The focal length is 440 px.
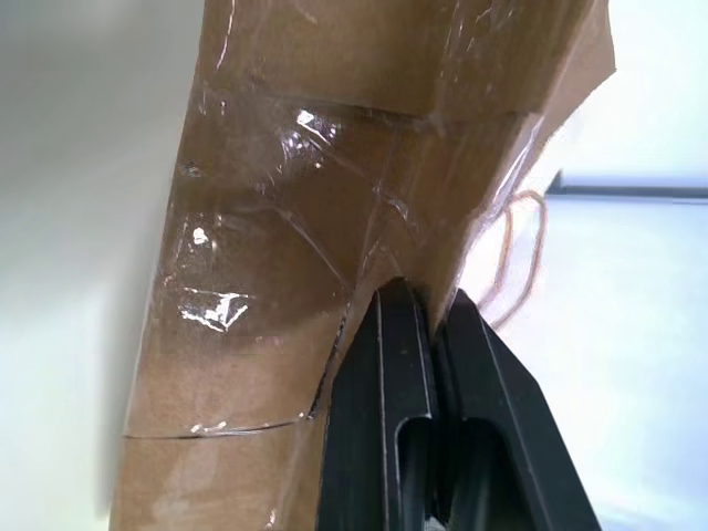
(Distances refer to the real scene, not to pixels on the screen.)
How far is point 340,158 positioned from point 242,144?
24 mm

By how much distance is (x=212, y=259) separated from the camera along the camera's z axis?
0.106 m

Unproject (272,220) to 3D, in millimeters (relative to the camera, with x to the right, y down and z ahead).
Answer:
(-19, -11, 108)

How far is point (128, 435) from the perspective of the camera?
125mm

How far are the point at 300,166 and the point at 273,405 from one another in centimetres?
6.9

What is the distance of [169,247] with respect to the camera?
0.341 ft

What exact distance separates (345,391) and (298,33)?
0.256ft

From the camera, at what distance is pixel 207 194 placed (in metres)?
0.100

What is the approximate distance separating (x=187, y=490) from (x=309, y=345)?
0.063m

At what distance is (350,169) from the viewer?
0.358 feet

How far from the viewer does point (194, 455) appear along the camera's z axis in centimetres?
12.8

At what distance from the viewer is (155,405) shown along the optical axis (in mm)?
121

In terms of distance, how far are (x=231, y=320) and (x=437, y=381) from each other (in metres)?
0.064

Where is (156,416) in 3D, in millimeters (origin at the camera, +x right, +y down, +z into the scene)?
(-54, 43, 122)

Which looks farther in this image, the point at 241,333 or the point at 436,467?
the point at 241,333

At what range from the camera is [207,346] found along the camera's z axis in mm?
115

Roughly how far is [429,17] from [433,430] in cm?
9.2

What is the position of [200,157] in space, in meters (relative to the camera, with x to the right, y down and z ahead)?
(-0.033, -0.024, 0.098)

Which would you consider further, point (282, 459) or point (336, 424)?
point (282, 459)

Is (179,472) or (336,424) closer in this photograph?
(336,424)

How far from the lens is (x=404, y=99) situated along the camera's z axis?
10.6 cm
